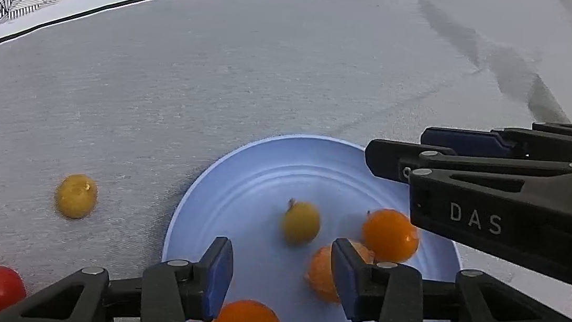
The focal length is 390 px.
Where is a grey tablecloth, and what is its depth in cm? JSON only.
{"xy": [241, 74], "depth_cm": 33.0}
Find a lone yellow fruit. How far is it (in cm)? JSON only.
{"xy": [76, 196], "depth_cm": 22.0}
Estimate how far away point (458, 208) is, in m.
0.114
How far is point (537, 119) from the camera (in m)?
0.419
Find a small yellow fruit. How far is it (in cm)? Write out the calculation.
Pixel: (302, 223)
Opposite edges: (295, 246), (305, 202)
Apparent span = √((305 − 295)² + (246 − 202)²) = 45 px
Real span ≈ 3.1 cm
Distance from the camera = focal length × real span ÷ apparent span = 390 × 3.1 ÷ 45 = 26.9 cm
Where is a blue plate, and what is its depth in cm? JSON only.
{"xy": [241, 180], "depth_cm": 26.1}
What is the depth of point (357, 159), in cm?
28.6
